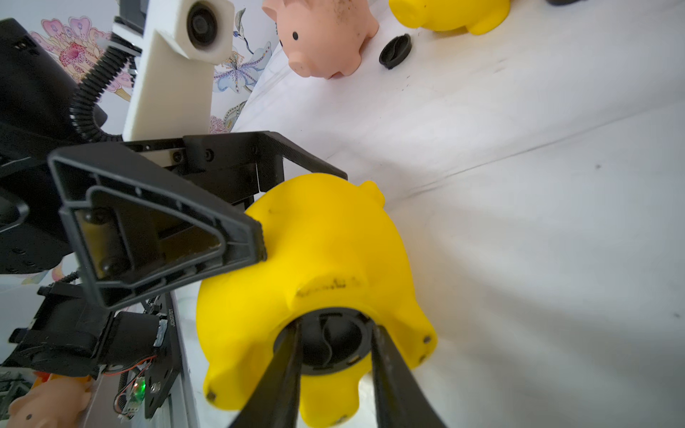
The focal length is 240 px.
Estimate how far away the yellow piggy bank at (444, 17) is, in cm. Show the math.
True size: about 8.0 cm
Edges: (396, 17), (506, 17)
Size in pixels = 506 - 396 = 110 px
Distance = focal length * true size / size in pixels = 240 * 8.0 / 110 = 17.5 cm
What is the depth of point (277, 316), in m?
0.080
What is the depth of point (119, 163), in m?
0.086
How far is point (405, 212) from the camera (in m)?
0.171
